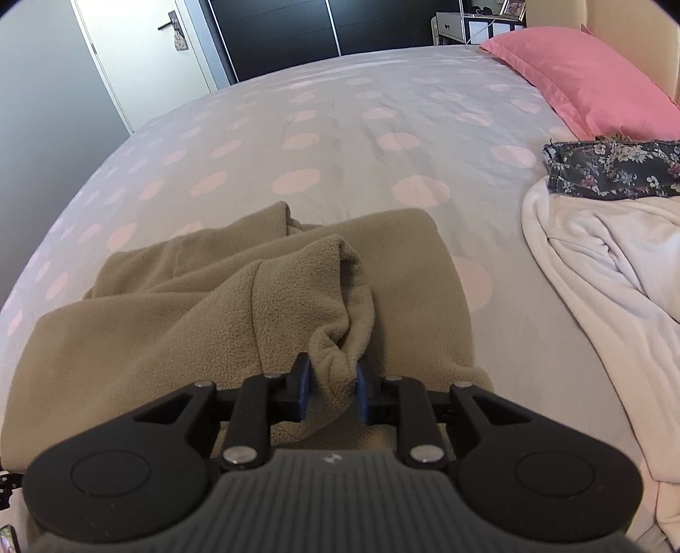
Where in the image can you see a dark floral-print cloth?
(612, 170)

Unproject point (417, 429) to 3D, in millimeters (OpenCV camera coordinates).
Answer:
(19, 33, 67)

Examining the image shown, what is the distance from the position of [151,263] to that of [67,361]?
138 millimetres

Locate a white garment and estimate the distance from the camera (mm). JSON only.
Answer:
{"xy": [604, 272], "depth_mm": 220}

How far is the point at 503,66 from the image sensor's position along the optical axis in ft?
2.434

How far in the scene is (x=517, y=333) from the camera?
23.8 cm

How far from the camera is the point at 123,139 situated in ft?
6.249

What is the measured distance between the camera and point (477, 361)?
233mm

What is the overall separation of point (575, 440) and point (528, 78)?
0.964 meters

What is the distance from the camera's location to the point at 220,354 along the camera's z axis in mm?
149

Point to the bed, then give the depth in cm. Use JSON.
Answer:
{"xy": [340, 128], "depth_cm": 55.5}

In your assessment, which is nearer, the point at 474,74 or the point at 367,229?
the point at 367,229

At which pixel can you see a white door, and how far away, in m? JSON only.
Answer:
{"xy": [140, 55], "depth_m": 1.515}

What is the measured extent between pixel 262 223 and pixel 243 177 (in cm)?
25.2

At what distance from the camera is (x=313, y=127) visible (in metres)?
0.583

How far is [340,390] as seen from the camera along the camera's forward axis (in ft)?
0.425

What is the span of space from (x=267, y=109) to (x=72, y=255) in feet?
1.950

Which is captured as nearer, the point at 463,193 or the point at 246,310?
the point at 246,310

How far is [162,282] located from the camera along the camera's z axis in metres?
0.270

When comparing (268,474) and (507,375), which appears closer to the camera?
(268,474)

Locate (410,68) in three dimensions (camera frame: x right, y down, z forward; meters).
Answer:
(0.227, -0.661, 0.789)

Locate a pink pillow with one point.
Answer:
(587, 81)
